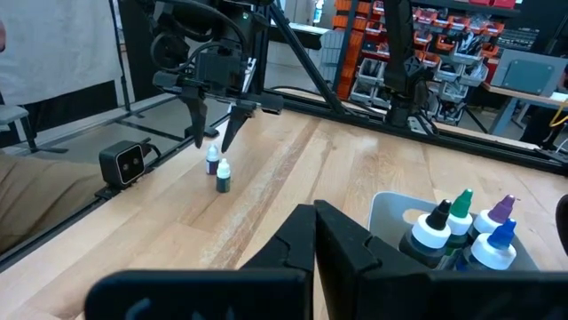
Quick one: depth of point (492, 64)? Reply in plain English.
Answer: The range from the camera to point (492, 64) is 188.6 centimeters.
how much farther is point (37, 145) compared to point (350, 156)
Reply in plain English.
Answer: The additional distance from the camera to point (37, 145), beyond point (350, 156), is 135.0 centimeters.
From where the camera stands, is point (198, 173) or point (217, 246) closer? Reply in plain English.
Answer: Between point (198, 173) and point (217, 246), the lens is nearest to point (217, 246).
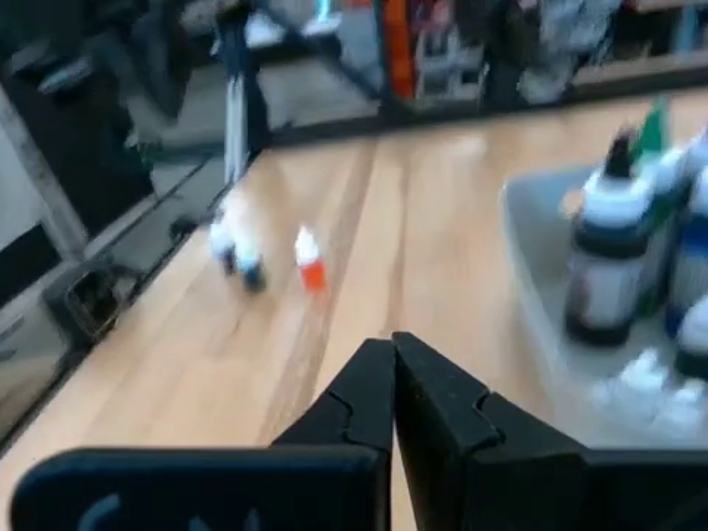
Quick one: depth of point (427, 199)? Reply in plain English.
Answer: The range from the camera to point (427, 199) is 48.1 centimeters.
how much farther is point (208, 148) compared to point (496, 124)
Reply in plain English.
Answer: The additional distance from the camera to point (208, 148), beyond point (496, 124), is 9.9 centimeters.
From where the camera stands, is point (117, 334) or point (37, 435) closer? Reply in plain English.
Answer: Between point (117, 334) and point (37, 435), the lens is nearest to point (37, 435).
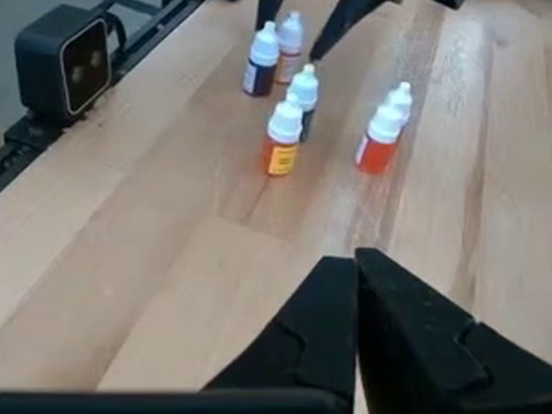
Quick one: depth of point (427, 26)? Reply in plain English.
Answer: The range from the camera to point (427, 26) is 49.6 centimeters.
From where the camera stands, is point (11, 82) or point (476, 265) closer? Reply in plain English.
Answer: Between point (11, 82) and point (476, 265), the lens is nearest to point (476, 265).
